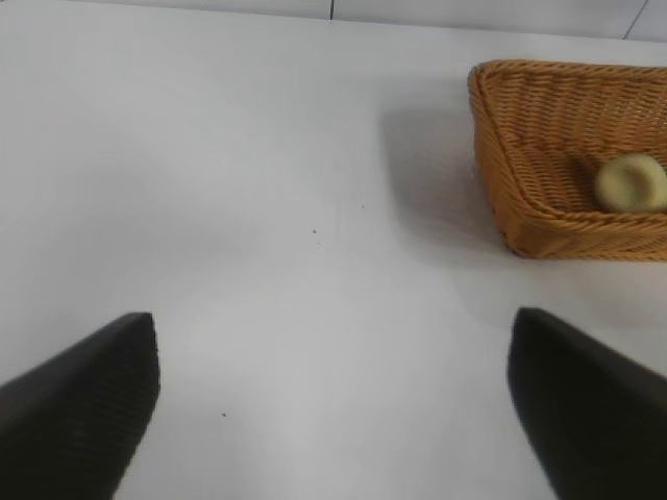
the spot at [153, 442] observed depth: 34 centimetres
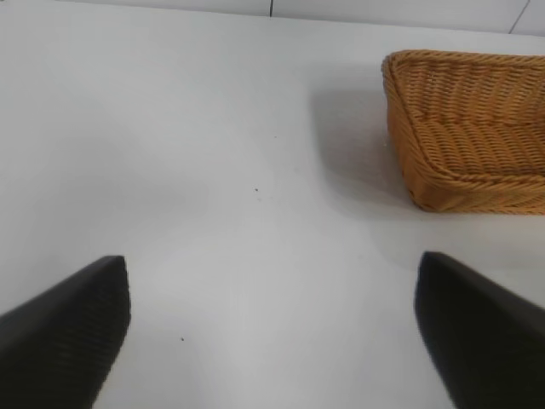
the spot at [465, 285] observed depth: 10 centimetres
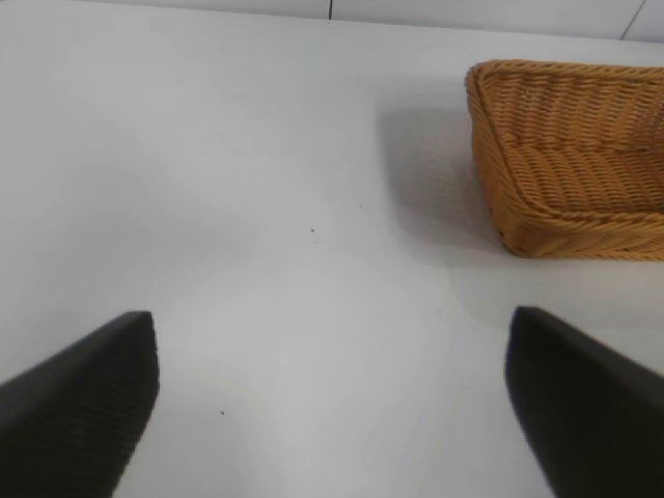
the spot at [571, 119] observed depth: 52 centimetres
